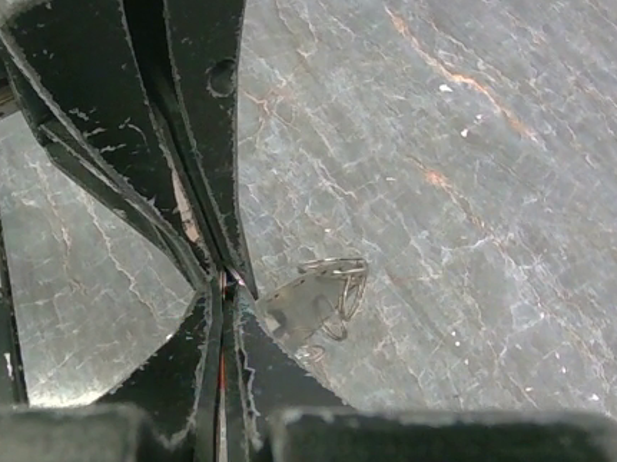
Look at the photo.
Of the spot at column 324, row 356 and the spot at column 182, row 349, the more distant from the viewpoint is the spot at column 324, row 356.
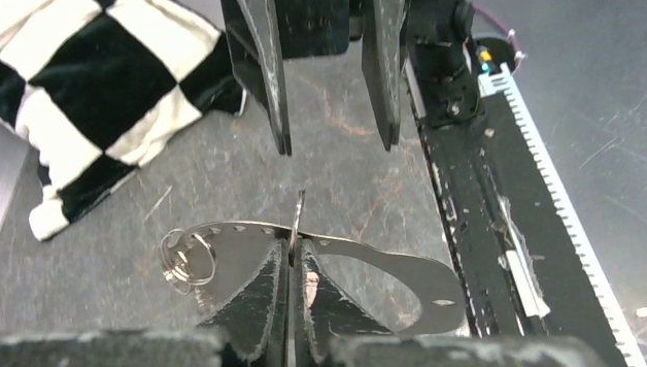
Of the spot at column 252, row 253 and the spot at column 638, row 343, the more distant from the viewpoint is the spot at column 638, row 343.
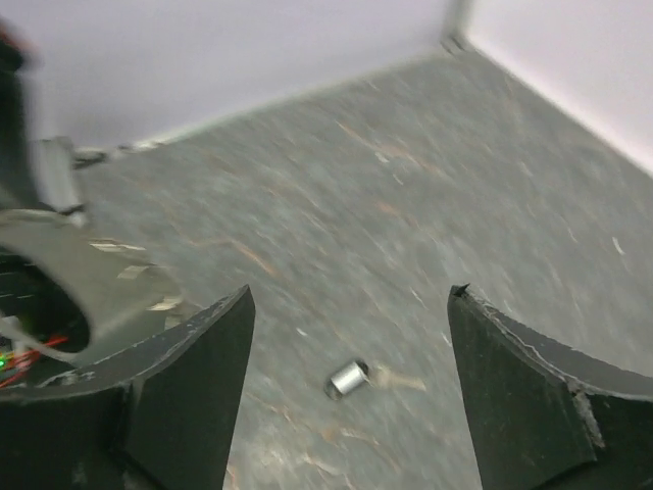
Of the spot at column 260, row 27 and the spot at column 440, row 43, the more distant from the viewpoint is the spot at column 440, row 43.
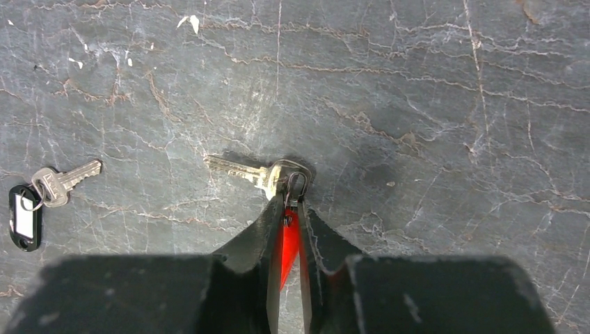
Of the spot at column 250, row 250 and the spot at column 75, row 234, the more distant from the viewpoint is the spot at column 75, row 234.
